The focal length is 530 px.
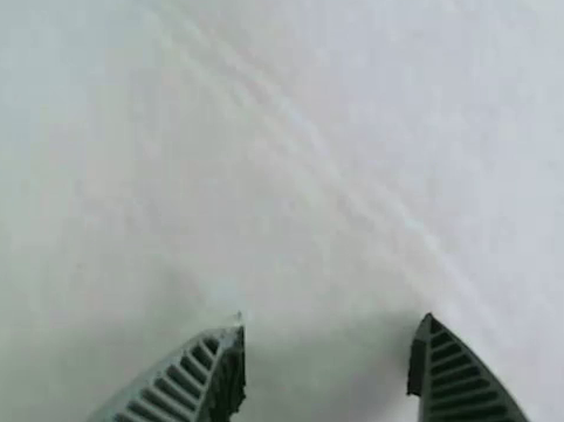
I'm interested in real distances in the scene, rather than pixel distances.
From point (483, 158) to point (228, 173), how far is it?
0.211ft

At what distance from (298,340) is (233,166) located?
0.048m

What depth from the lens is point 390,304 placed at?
0.133 metres

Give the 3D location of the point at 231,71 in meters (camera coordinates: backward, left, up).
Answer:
(-0.139, 0.013, 0.036)

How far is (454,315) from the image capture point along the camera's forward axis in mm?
131

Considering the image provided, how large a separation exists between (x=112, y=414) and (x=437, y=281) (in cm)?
8.3

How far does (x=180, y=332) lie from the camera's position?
0.447 ft

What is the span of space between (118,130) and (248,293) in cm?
5.5

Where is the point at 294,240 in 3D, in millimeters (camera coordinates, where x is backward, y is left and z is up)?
(-135, -3, -8)

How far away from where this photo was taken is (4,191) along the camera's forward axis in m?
0.141

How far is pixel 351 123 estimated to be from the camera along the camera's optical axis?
13.7 centimetres

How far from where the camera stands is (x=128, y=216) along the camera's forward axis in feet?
0.455

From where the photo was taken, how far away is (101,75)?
142mm

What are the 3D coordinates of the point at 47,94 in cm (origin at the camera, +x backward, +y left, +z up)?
(-14.2, 6.2, 3.1)

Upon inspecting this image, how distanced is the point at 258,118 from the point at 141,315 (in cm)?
6.0

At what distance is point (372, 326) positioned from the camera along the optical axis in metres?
0.133

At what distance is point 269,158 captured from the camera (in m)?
0.137

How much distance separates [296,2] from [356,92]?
1.10 inches
